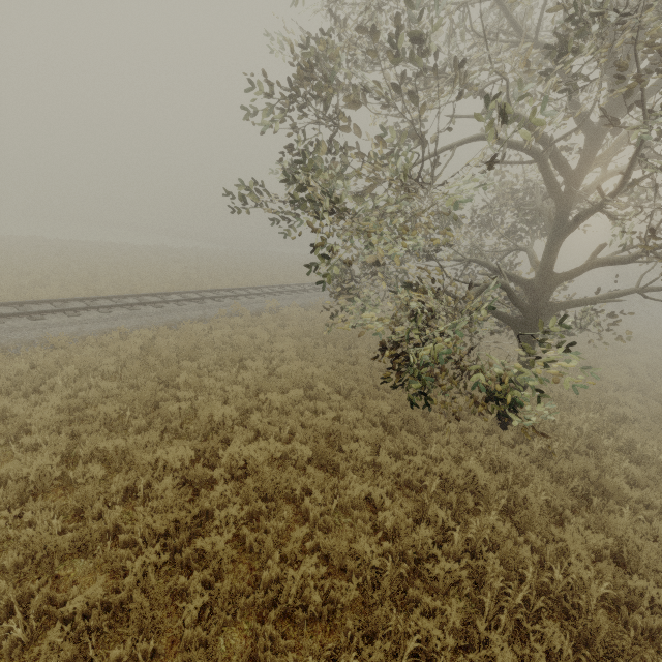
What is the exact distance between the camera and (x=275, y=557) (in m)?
5.00

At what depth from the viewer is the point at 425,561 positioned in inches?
215

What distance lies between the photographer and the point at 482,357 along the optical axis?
607 inches

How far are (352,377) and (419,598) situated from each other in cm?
721

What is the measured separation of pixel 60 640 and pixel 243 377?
7.07 metres

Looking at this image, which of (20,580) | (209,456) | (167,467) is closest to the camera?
(20,580)

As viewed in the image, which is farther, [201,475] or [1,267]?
[1,267]

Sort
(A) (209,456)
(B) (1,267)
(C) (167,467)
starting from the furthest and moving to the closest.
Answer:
(B) (1,267) > (A) (209,456) > (C) (167,467)

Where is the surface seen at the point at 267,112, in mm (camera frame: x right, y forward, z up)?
(-1196, 6223, 4113)

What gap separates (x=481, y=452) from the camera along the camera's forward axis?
7.84 metres

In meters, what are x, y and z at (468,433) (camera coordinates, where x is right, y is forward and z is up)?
(3.66, 8.83, -2.74)

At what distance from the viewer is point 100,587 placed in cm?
456

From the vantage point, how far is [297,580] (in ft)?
14.6

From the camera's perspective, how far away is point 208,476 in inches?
249

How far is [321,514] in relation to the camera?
236 inches

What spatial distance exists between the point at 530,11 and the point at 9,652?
15.4 meters

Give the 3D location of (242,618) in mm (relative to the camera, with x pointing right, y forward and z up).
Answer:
(-1184, 4430, -3841)

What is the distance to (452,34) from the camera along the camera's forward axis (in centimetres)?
785

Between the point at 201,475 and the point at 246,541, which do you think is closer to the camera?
the point at 246,541

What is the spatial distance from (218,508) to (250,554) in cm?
100

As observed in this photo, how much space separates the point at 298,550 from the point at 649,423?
12959mm
